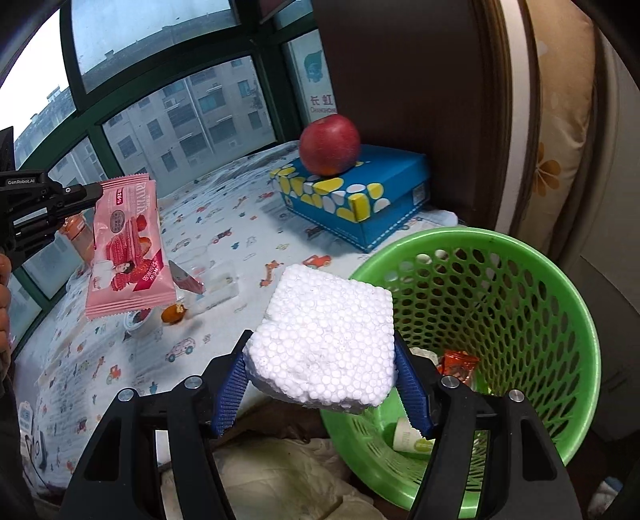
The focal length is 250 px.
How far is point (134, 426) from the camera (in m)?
0.047
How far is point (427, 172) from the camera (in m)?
0.309
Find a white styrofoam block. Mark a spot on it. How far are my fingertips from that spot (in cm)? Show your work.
Where the fingertips would meet: pixel (321, 340), depth ≈ 12.9 cm
White styrofoam block: pixel (326, 344), depth ≈ 10.3 cm
Forward = object depth − fingertip depth = 10.3 − 12.9 = -2.6 cm
Right of the fingertips ≈ 0.2 cm
Down from the fingertips ≈ -0.6 cm
Distance = √(forward² + right² + down²) = √((-2.6)² + 0.2² + (-0.6)²) = 2.7 cm
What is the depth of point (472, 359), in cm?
32.0
